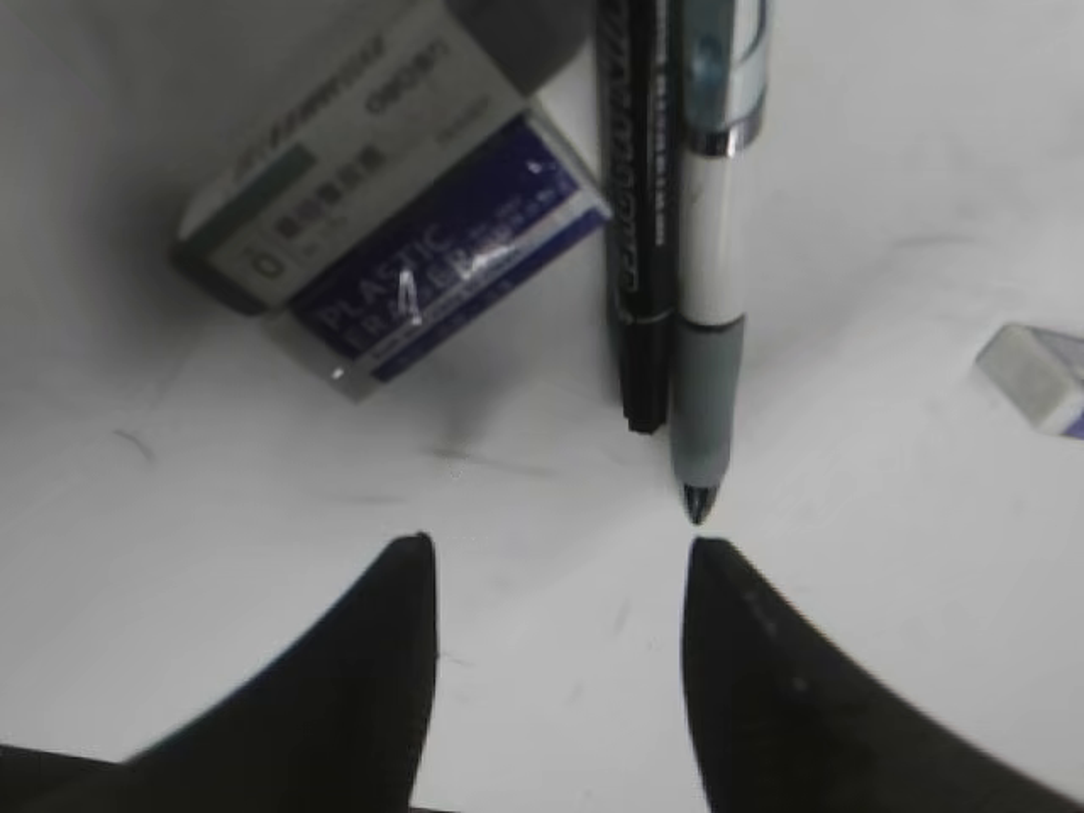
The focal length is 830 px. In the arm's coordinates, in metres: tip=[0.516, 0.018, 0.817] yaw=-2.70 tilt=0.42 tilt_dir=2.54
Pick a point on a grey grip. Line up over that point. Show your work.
Grey grip: pixel (707, 393)
Going straight down, the gripper lands at: (506, 416)
Offset right in the picture ≈ 0.034 m
Offset up in the picture ≈ 0.007 m
Picture right, in the arm's axes = (cos(yaw), sin(yaw)) = (cos(-2.70), sin(-2.70)) = (-0.904, -0.427)
Picture up, in the arm's axes = (-sin(yaw), cos(yaw)) = (0.427, -0.904)
Move = offset right × picture right + offset up × picture up = 0.034 × (-0.904, -0.427) + 0.007 × (0.427, -0.904) = (-0.028, -0.021) m
Target = tip + move = (0.516, 0.018) + (-0.028, -0.021) = (0.488, -0.003) m
Distance to move = √((-0.028)² + (-0.021)²) = 0.035 m
Lined up before moving (within 0.02 m)? 0.035 ≥ 0.02, so no
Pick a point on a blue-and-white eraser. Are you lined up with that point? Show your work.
Blue-and-white eraser: pixel (397, 273)
Going straight down, the gripper lands at: (506, 416)
Offset right in the picture ≈ -0.016 m
Offset up in the picture ≈ 0.039 m
Picture right, in the arm's axes = (cos(yaw), sin(yaw)) = (cos(-2.70), sin(-2.70)) = (-0.904, -0.427)
Picture up, in the arm's axes = (-sin(yaw), cos(yaw)) = (0.427, -0.904)
Move = offset right × picture right + offset up × picture up = -0.016 × (-0.904, -0.427) + 0.039 × (0.427, -0.904) = (0.031, -0.028) m
Target = tip + move = (0.516, 0.018) + (0.031, -0.028) = (0.547, -0.010) m
Distance to move = √(0.031² + (-0.028)²) = 0.042 m
Lined up (within 0.02 m)? 0.042 ≥ 0.02, so no
